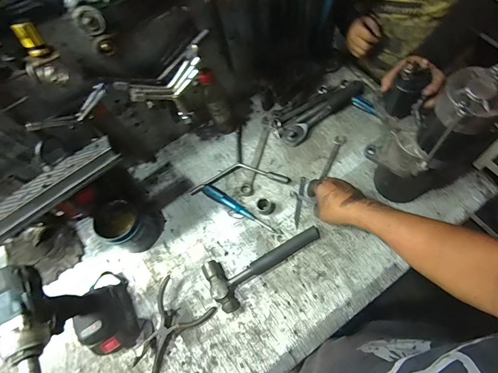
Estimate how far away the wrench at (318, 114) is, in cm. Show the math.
Opposite edges: (281, 140), (364, 86)
True span across the line of sight ~ 24.9 cm
Span in the image = sqrt((364 - 281)**2 + (140 - 86)**2) = 99 px
Focal length ~ 300 px
Distance = focal length * true span / span in the image = 300 * 24.9 / 99 = 75.5 cm
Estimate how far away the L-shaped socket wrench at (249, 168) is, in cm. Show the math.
Opposite edges: (189, 192), (291, 180)
True span across the line of sight ~ 24.0 cm
Span in the image = sqrt((291 - 189)**2 + (192 - 180)**2) = 103 px
Distance = focal length * true span / span in the image = 300 * 24.0 / 103 = 69.9 cm
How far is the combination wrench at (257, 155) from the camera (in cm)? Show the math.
Opposite edges: (268, 122), (244, 196)
True span across the line of sight ~ 19.0 cm
Span in the image = sqrt((268 - 244)**2 + (196 - 122)**2) = 78 px
Distance = focal length * true span / span in the image = 300 * 19.0 / 78 = 73.1 cm
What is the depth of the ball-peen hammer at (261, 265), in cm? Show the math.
Opposite edges: (204, 276), (320, 237)
True span across the line of sight ~ 25.3 cm
Span in the image = sqrt((320 - 204)**2 + (276 - 237)**2) = 122 px
Distance = focal length * true span / span in the image = 300 * 25.3 / 122 = 62.2 cm
